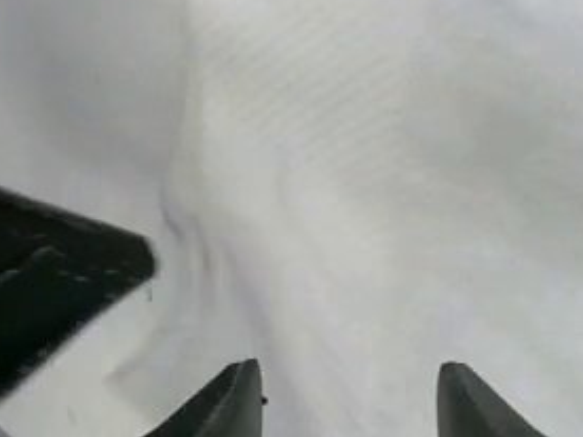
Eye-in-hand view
Operator: Compute the depth of pixel <505, 250> in camera coordinates. Use millimeters. Just the number.
Robot: 263
Operator: i need the depth for pixel <260, 349>
Use millimeters. Just the number.
Robot: 320
Operator: So how far is pixel <505, 250> from pixel <260, 349>? Use millimeters. Just the number.
Robot: 107
Operator: Give me the range from the camera to pixel <102, 279>. Use millimeters. Just the number.
Robot: 235
Operator: What distance is pixel <262, 165> from the camera at? Use millimeters. Just the number.
Robot: 309
Operator: Estimate the real-world distance between pixel <262, 165> and pixel <372, 408>. Use millimeters. Just the number.
Robot: 97
